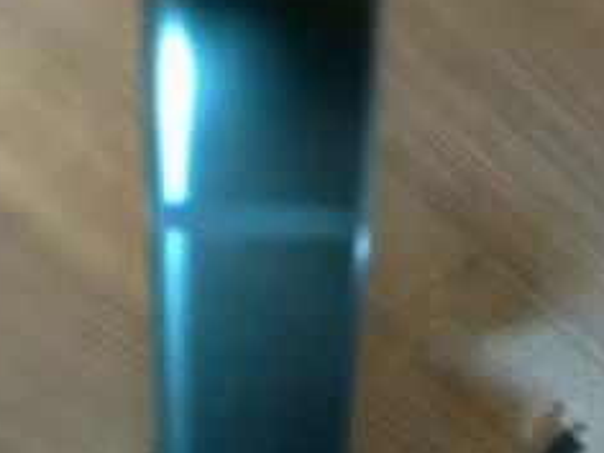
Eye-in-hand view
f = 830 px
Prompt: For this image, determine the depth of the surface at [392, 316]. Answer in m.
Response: 0.343 m.

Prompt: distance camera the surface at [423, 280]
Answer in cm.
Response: 34.3 cm.

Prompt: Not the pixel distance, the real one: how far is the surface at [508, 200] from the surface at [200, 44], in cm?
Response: 31.1 cm.

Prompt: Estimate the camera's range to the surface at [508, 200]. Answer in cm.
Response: 34.3 cm.

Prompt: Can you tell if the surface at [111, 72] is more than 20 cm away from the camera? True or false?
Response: True.

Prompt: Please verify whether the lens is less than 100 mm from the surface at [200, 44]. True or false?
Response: True.

